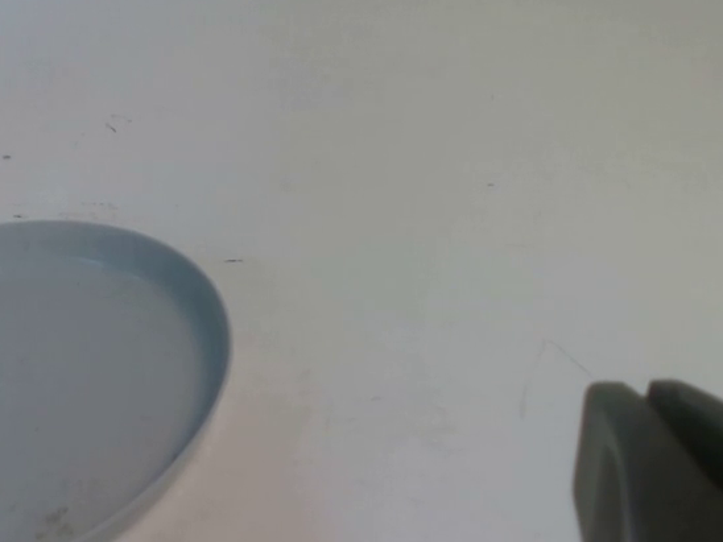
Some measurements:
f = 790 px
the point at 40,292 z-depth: 31.3 cm.
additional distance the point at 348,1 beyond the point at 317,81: 9.4 cm.
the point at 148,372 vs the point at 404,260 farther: The point at 404,260.
